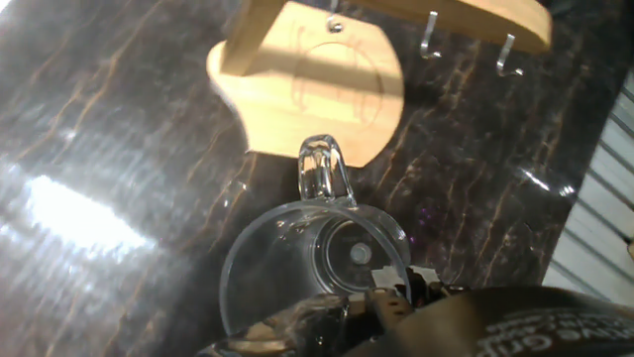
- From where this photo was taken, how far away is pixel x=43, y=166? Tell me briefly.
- Depth: 368 mm.
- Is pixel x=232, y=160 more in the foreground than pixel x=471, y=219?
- Yes.
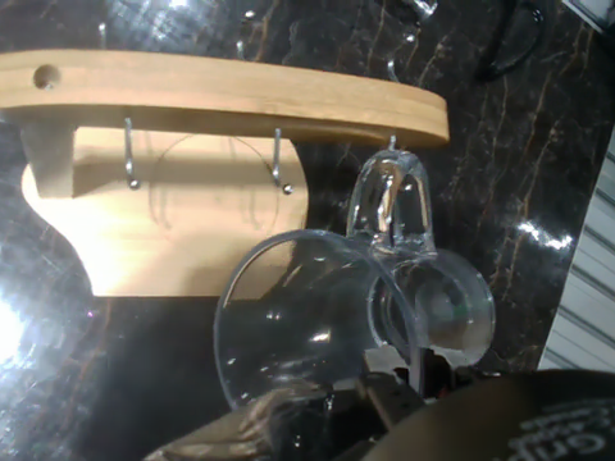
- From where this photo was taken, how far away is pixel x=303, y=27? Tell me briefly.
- Depth: 493 mm.
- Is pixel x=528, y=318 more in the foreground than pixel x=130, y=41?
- No.
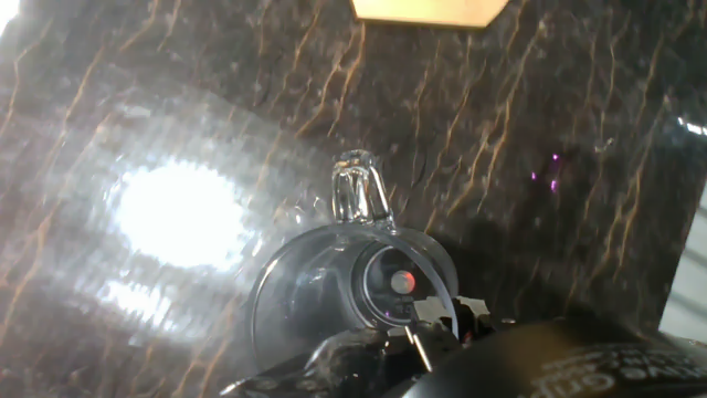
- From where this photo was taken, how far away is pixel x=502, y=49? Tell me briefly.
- Depth: 465 mm.
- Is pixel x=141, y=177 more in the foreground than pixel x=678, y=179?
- Yes.
